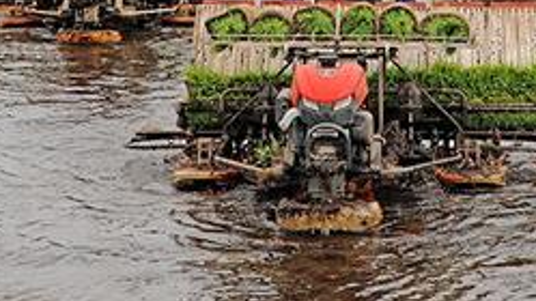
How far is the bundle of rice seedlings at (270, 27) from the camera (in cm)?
1095.3
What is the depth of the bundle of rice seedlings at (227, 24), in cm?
1103.9
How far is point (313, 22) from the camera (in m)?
10.961
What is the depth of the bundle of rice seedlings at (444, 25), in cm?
1106.2
